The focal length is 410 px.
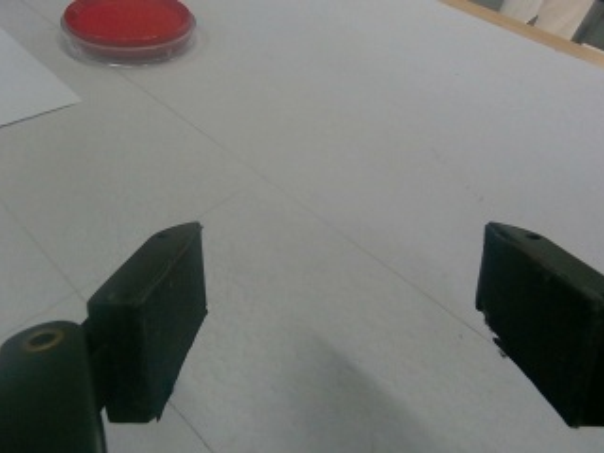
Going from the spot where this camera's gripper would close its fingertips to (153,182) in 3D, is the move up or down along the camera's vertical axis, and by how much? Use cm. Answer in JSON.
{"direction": "up", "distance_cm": 2.6}

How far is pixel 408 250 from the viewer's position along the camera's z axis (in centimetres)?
17.6

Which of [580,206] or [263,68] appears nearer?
[580,206]

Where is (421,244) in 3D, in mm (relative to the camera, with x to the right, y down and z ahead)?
(52, 8, 179)

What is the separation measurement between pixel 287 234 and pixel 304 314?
0.038 metres

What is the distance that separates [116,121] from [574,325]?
0.694 ft

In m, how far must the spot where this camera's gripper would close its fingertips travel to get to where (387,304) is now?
0.055

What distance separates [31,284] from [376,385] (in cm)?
12.5

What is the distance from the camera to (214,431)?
0.396 ft

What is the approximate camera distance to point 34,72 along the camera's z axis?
0.230 metres

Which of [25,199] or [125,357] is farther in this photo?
[25,199]

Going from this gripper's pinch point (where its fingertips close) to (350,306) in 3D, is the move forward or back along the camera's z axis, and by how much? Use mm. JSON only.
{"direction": "forward", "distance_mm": 41}

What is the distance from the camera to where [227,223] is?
174 mm

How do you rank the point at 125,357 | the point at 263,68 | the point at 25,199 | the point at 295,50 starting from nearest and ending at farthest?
the point at 125,357
the point at 25,199
the point at 263,68
the point at 295,50

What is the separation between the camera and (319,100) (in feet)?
0.804

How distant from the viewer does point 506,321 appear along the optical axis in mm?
89

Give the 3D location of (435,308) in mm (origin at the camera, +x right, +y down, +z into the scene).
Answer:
(51, 32, 157)

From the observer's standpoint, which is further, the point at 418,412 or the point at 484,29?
the point at 484,29

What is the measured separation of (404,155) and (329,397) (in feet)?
0.445

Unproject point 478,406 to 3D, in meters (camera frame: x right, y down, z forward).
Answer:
(0.058, 0.059, 0.134)

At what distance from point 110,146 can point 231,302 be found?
10.5 cm

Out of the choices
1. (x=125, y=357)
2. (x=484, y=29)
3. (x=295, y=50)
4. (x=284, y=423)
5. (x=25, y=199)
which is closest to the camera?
(x=125, y=357)

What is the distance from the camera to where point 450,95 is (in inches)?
10.53

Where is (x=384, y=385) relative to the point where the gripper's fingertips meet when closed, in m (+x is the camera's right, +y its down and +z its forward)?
(0.017, 0.046, 0.023)

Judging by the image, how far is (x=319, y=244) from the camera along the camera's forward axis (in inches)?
6.78

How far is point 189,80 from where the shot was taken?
24.3 centimetres

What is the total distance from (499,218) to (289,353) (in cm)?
12.3
